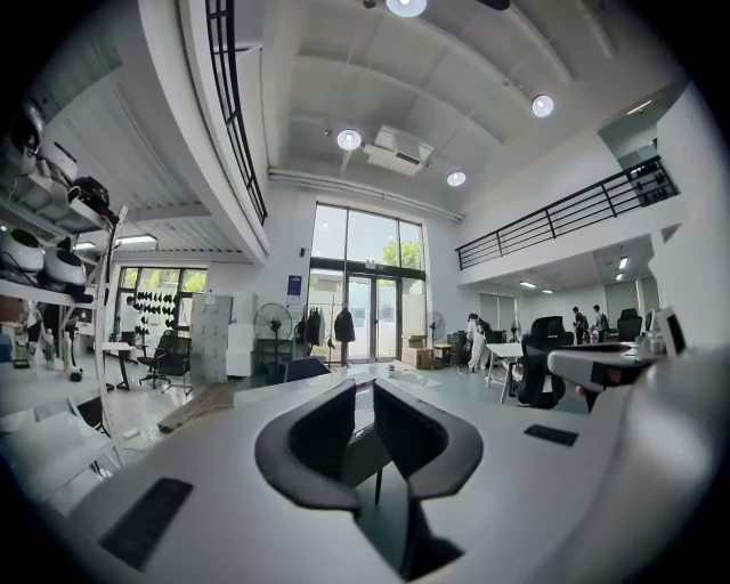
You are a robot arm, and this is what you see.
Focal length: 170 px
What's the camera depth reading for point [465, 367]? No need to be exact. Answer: Roughly 3.9 m.
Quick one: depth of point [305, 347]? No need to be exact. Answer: Roughly 3.6 m.
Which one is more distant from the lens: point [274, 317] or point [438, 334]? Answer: Point [438, 334].
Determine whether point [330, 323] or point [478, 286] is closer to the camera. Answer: Point [330, 323].
